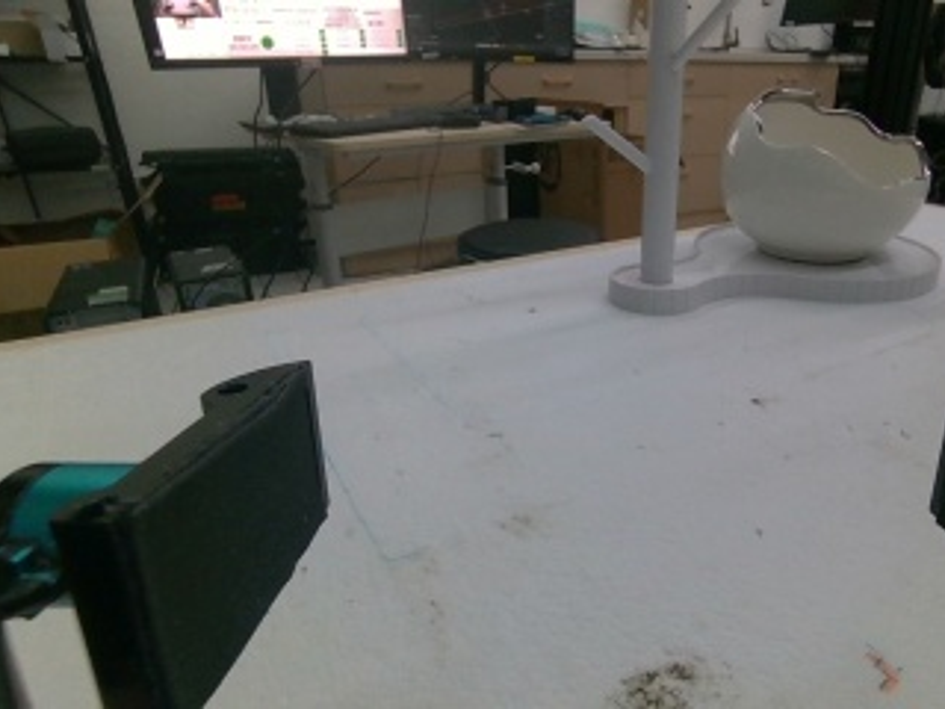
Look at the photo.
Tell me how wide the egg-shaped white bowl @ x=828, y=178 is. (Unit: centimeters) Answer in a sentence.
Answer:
Side to side, the width of the egg-shaped white bowl @ x=828, y=178 is about 12.2 cm.
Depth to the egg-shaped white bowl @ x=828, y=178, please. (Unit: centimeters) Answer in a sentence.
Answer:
The egg-shaped white bowl @ x=828, y=178 appears at a camera distance of 38.6 cm.
